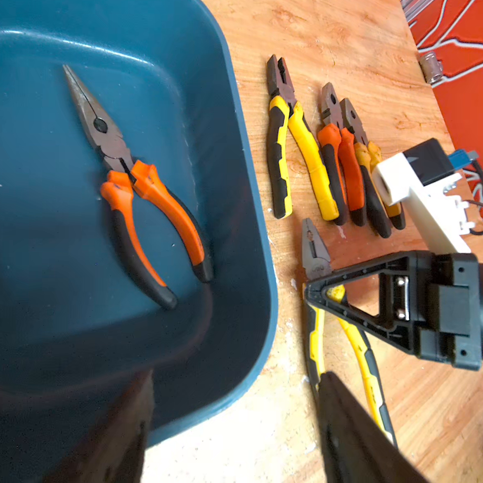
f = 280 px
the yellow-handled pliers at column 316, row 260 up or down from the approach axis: down
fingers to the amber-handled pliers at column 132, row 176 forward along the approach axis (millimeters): 120
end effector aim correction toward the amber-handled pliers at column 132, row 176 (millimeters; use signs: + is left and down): [65, -34]
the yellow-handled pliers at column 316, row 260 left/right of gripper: right
